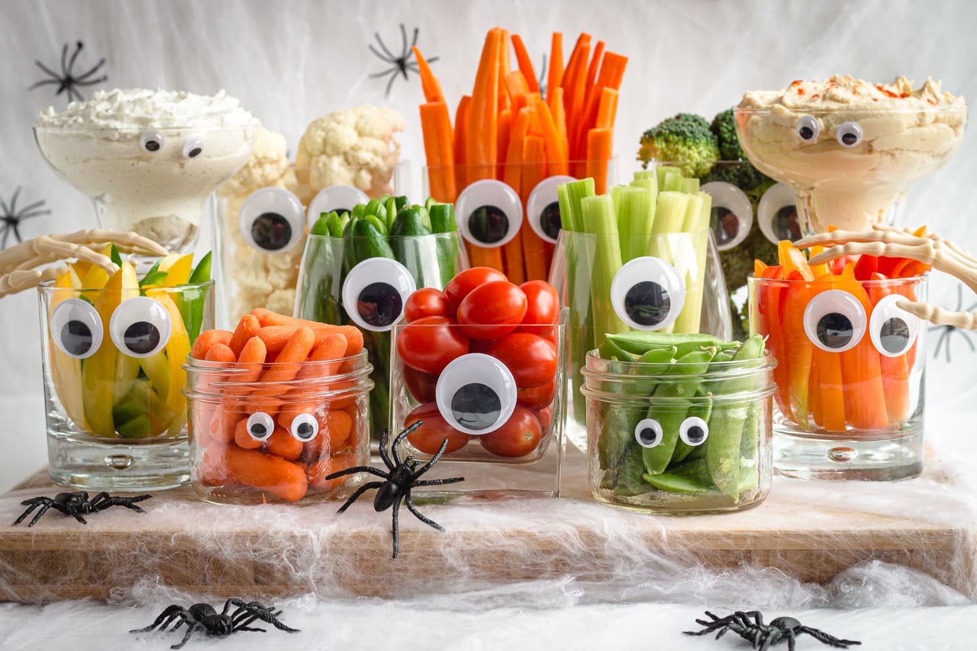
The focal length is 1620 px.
Operator: What's the 3D distance the cherry tomato seen at [431, 344] to the glass cup seen at [634, 296]?
A) 0.204 m
B) 0.974 m
C) 0.446 m
D) 0.093 m
Robot: D)
Operator: What's the 3D distance the carrot stick seen at [525, 64] to the plastic black spider seen at [396, 481]?
A) 0.067 m
B) 0.178 m
C) 0.291 m
D) 0.109 m
Robot: C)
Operator: From where this photo was taken, how far away is the cherry tomato seen at [431, 344]?
A) 0.612 m
B) 0.292 m
Robot: A)
Operator: Camera-to-carrot stick seen at [525, 64] range?
A) 0.828 m
B) 1.648 m
Robot: A)
Operator: Is the distance from the camera to the broccoli floret seen at [681, 144] greater than the distance to the glass cup seen at [634, 296]?
A) Yes
B) No
Robot: A)
Operator: How far does the camera sit from the plastic black spider seen at [396, 481]?
A) 0.616 m
B) 1.345 m
Robot: A)
Operator: Under 0.3 m from the camera, point [195, 539]?
A) Yes
B) No
Robot: B)
